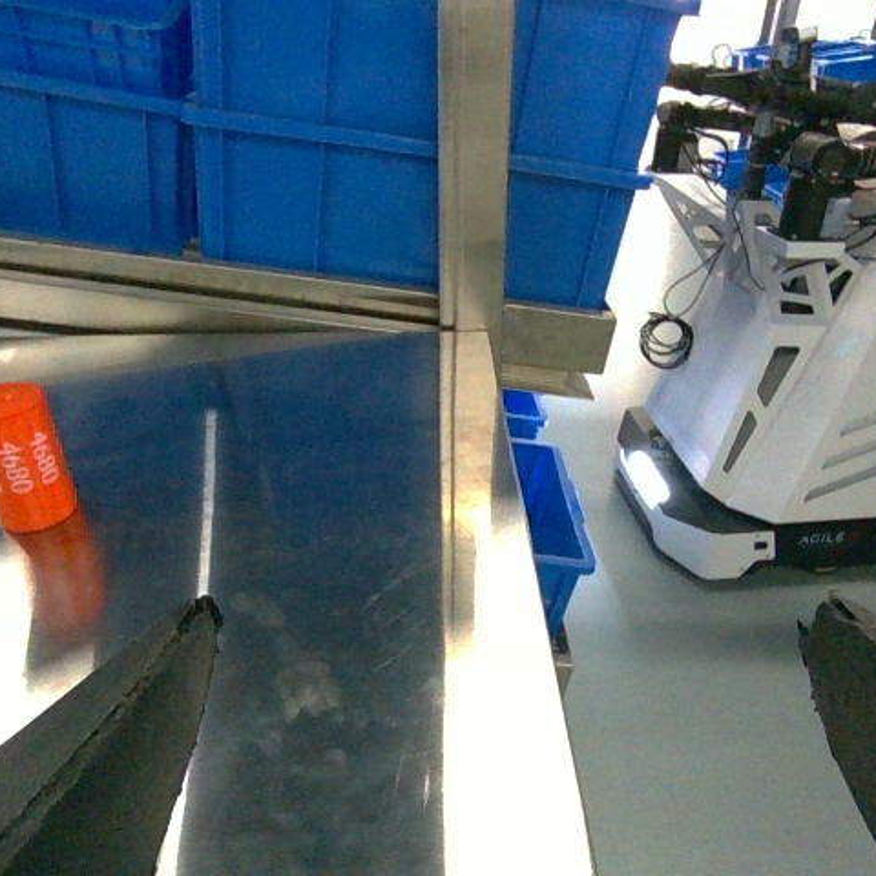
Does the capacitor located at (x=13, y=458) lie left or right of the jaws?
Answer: Left
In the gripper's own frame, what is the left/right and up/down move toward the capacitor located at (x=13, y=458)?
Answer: Left by 10.3 inches / down by 5.8 inches
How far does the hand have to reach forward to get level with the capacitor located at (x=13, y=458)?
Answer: 11.3 inches
